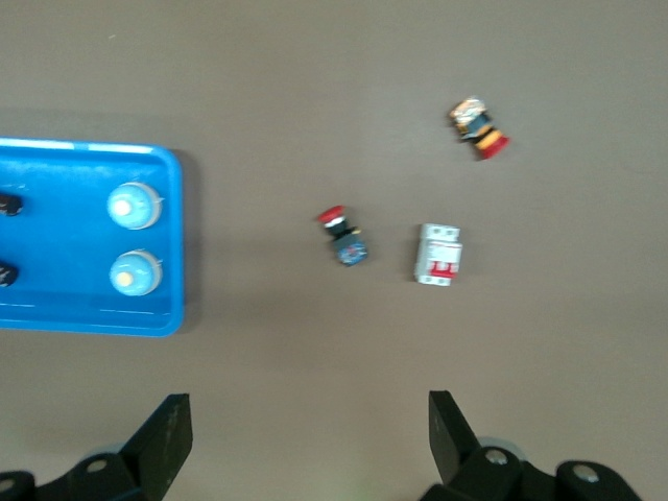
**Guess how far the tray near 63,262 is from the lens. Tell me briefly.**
57.9 cm, roughly.

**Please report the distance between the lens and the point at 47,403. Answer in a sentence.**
I'd estimate 62.6 cm.

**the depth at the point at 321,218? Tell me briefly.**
Somewhere near 53.7 cm.

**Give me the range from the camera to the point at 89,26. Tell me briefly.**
About 52.3 cm from the camera.

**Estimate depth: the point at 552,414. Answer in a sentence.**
The point at 552,414 sits about 60.3 cm away.

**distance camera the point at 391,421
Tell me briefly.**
Approximately 61.3 cm.

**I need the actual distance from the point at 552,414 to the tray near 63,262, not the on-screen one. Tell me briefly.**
Around 75.8 cm.

